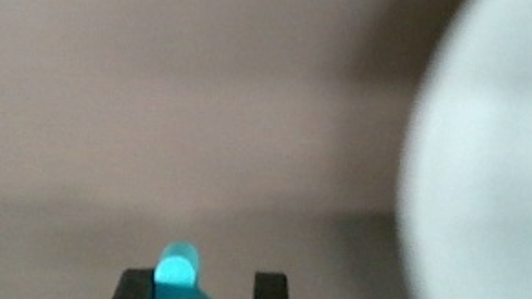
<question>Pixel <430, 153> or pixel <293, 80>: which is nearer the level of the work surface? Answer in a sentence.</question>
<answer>The one that's lower is pixel <293, 80>.</answer>
